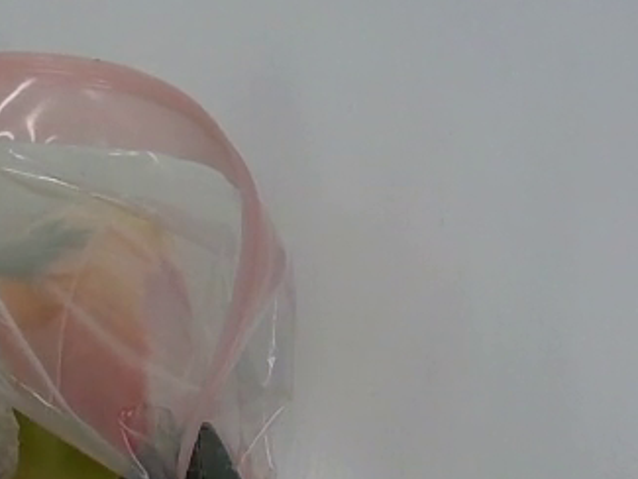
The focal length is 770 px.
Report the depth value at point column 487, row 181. 16.8 inches.
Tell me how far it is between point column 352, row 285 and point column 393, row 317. 1.0 inches.
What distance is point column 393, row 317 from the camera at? 15.3 inches.
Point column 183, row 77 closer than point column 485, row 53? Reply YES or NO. YES.
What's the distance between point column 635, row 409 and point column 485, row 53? 8.0 inches.
